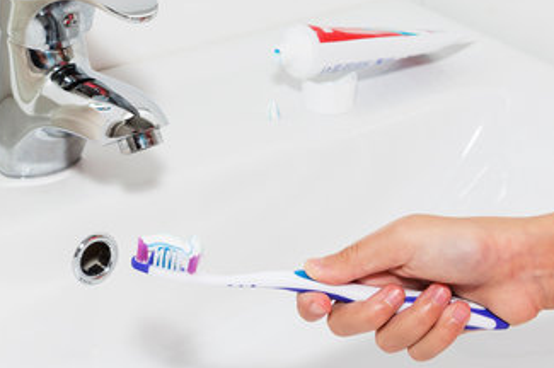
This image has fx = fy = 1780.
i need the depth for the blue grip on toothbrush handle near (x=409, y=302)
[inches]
Looks like 34.2 in.
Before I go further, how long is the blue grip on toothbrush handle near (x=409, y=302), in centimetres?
Around 11.0 cm long.
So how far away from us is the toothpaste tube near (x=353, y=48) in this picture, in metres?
1.017 m, roughly.
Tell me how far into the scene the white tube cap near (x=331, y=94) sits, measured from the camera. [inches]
Roughly 40.6 in from the viewpoint.
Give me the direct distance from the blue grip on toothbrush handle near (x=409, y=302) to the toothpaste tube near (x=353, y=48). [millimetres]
Roughly 197 mm.
